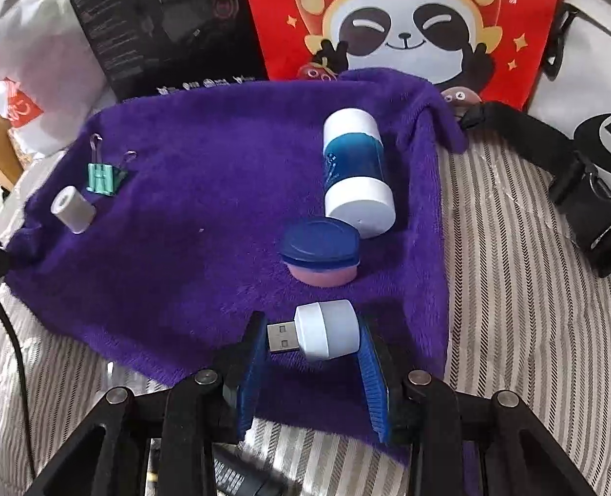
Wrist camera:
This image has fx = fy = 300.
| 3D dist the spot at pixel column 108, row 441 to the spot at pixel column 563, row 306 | 8.4 inches. |
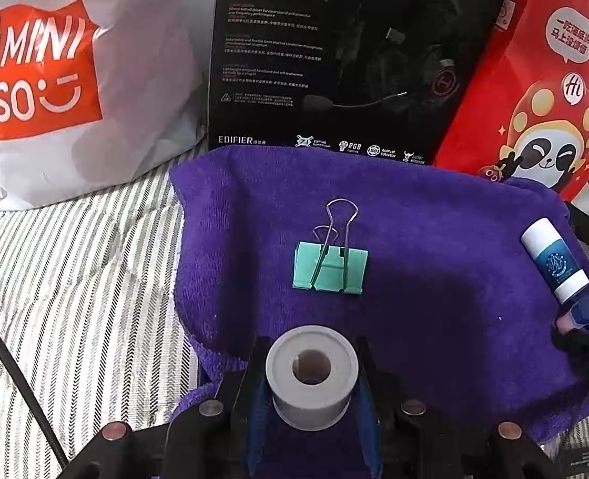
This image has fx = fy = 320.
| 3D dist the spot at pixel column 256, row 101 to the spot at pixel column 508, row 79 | 8.2 inches. |
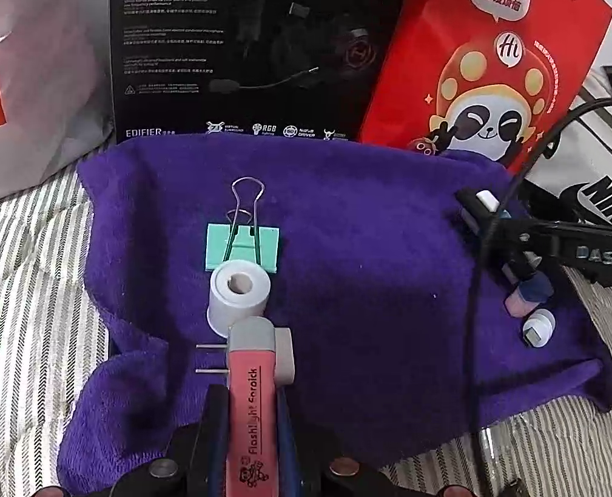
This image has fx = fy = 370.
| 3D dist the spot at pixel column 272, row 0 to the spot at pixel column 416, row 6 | 4.2 inches. |
